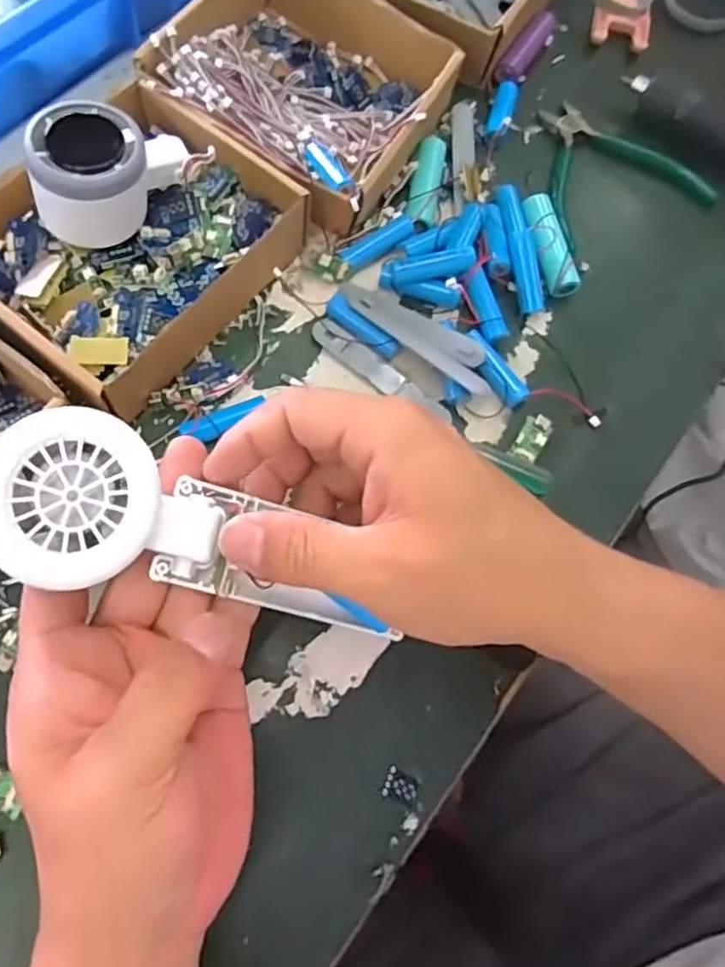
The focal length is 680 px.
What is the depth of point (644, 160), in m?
0.442
